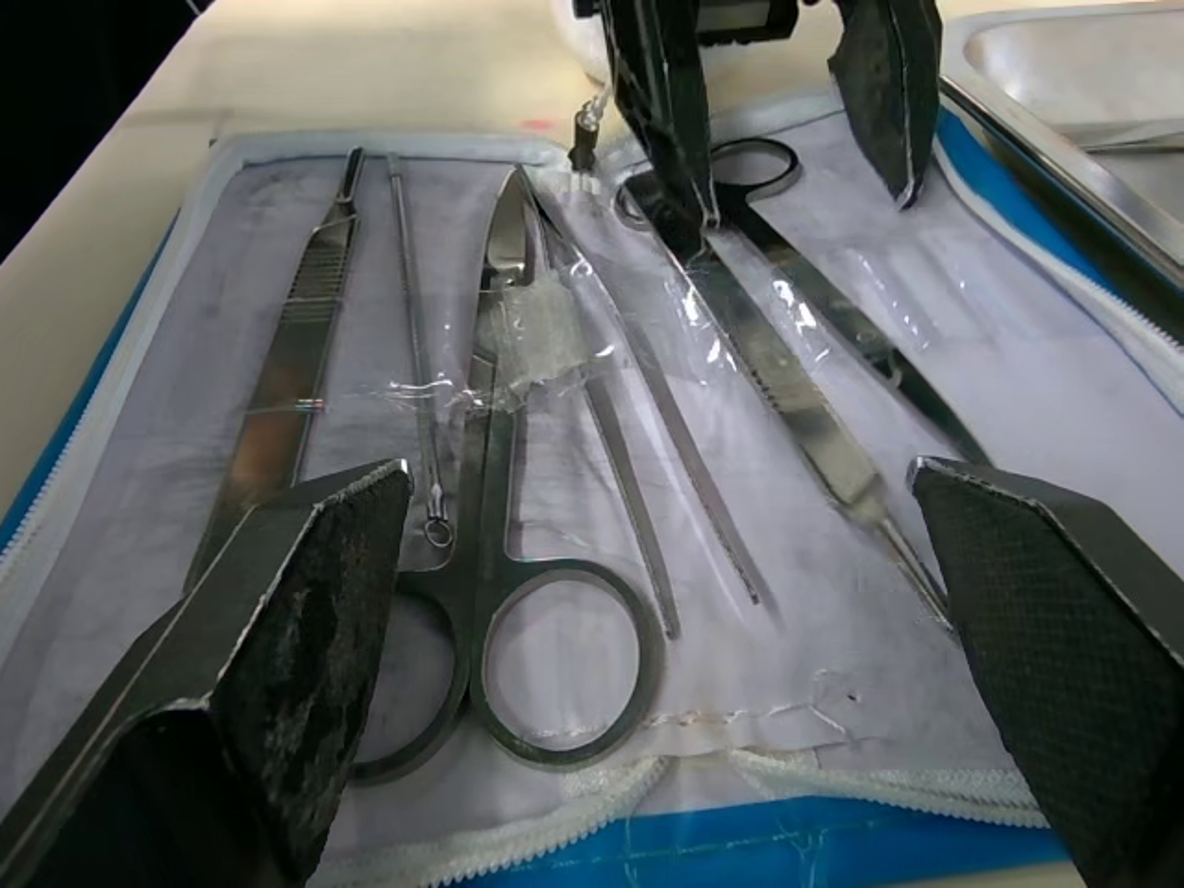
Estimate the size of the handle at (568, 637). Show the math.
Actual span ≈ 2.6 cm
Edges: (559, 766), (574, 559)
Span in pixels = √((574 - 559)² + (766 - 559)²) = 208 px
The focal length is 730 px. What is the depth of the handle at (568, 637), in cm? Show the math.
Depth = focal length · actual span / span in pixels = 730 · 2.6 / 208 = 9.1 cm
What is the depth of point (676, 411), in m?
0.114
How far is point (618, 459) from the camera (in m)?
0.109
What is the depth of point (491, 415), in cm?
11.3
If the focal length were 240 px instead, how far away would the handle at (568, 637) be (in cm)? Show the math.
Depth = focal length · actual span / span in pixels = 240 · 2.6 / 208 = 3.0 cm
